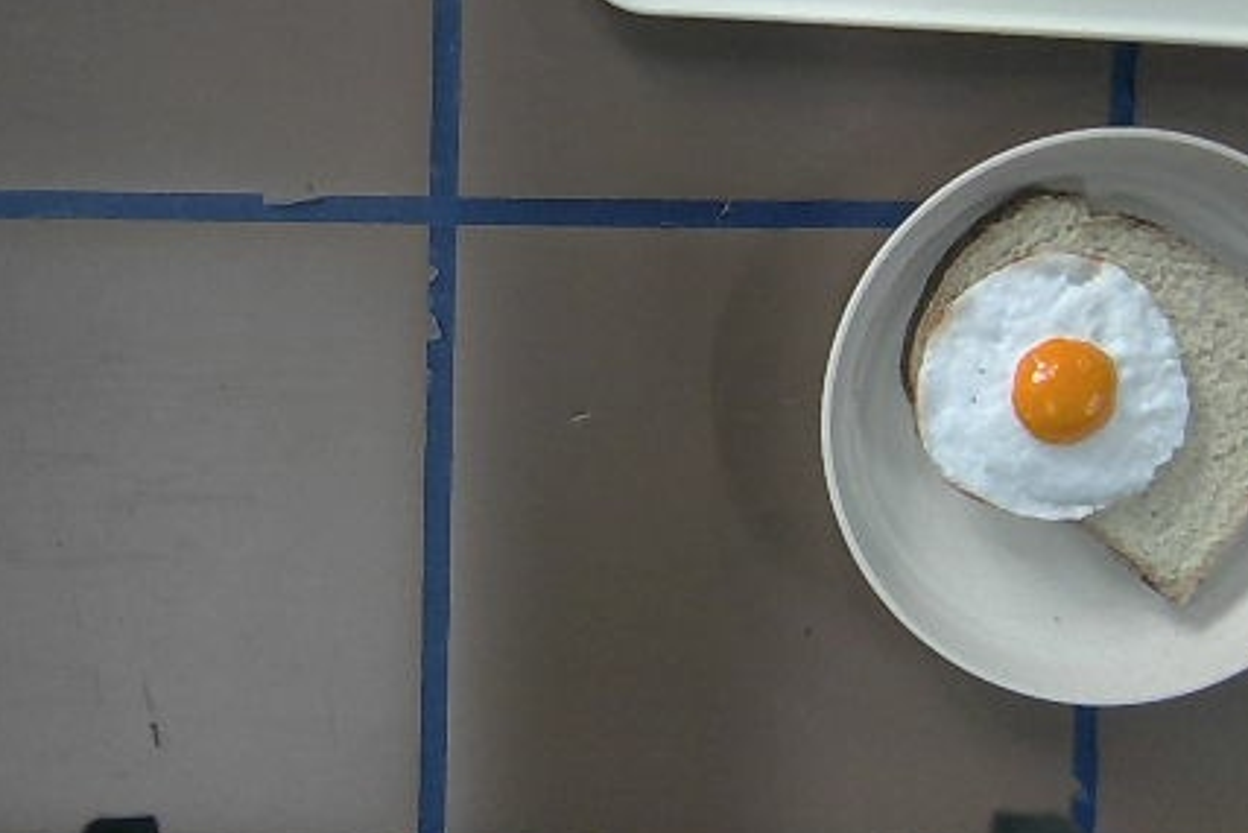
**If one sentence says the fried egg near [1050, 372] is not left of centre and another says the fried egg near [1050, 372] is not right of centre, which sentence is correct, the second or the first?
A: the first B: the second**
A: the first

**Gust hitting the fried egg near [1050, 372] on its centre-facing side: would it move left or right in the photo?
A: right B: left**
A: right

